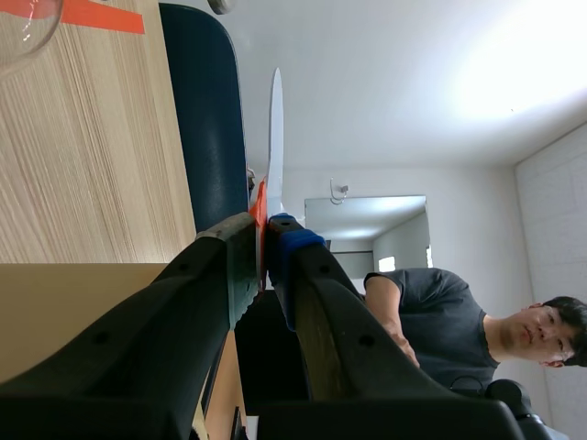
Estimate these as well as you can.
| estimated depth of the surface at (442, 145) | 7.4 feet |
| est. distance the surface at (442, 145) to the surface at (36, 56) | 7.7 feet |
| camera depth of the surface at (222, 143) | 1.9 feet |
| the surface at (568, 132) camera range | 6.8 feet |
| shallower of the surface at (271, 41) and the surface at (36, 56) | the surface at (36, 56) |
| distance from the surface at (568, 132) to the surface at (222, 143) | 7.6 feet |
| distance the surface at (271, 41) to the surface at (511, 80) | 3.5 feet |
